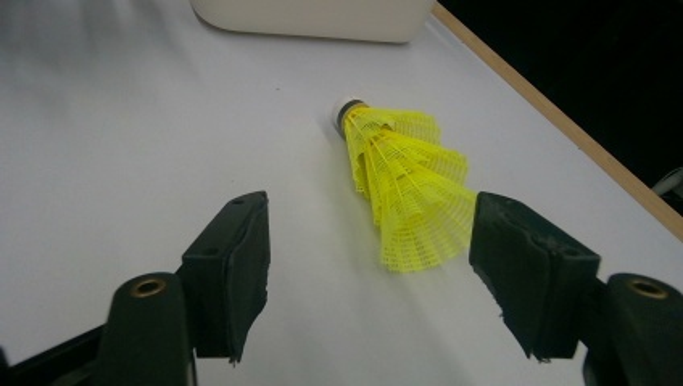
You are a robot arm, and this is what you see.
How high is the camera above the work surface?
16.8 centimeters
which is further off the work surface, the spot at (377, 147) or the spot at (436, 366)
The spot at (377, 147)
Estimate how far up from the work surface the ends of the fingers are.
8.4 centimeters
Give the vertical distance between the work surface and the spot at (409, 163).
4.7 centimeters
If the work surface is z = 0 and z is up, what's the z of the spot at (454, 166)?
5.3 centimeters
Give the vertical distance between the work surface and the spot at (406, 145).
4.9 centimeters
